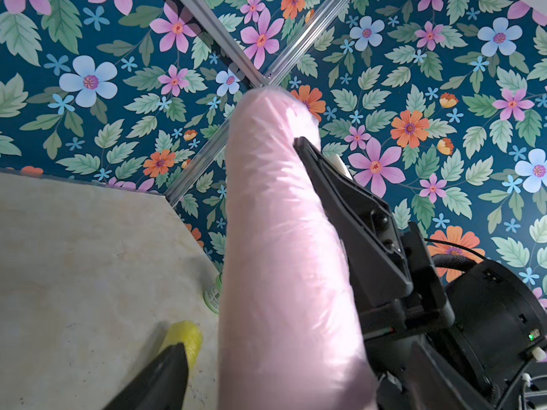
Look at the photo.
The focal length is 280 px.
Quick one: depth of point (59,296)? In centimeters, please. Approximately 41.4 cm.
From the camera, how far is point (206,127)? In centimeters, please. 78.2 cm or so.
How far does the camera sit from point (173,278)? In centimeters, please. It's roughly 61.1 cm from the lens.
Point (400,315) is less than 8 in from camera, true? Yes.
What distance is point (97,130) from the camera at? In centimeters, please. That's 58.9 cm.
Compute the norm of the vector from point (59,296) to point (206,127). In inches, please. ~19.5 in
